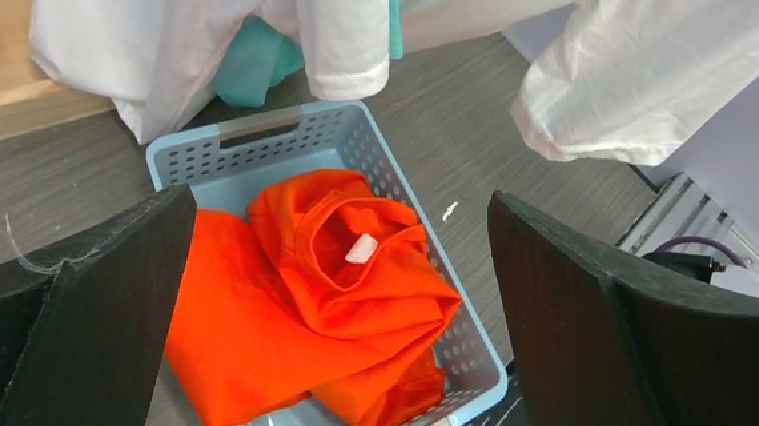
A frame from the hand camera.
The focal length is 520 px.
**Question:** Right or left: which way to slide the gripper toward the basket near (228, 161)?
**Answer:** Left

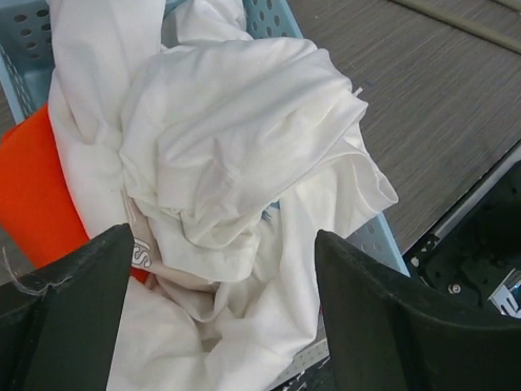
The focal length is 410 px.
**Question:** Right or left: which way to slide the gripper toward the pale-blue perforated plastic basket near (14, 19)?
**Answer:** Left

